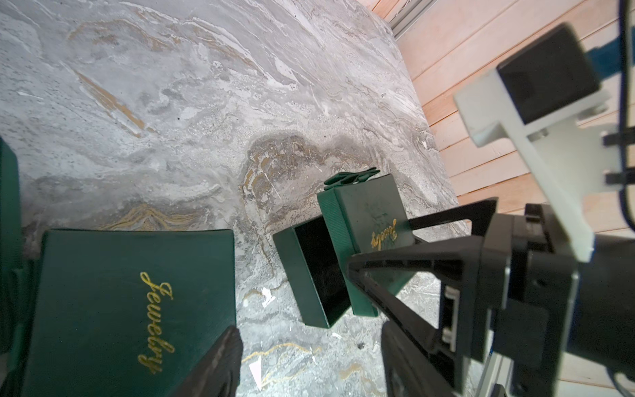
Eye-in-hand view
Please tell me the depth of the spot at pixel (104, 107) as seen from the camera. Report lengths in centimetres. 15.0
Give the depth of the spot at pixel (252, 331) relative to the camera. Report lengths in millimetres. 169
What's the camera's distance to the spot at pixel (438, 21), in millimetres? 559
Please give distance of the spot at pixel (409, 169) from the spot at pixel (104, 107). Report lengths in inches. 16.1
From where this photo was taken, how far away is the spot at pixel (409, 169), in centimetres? 41.9
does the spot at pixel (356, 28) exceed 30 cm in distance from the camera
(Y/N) Y
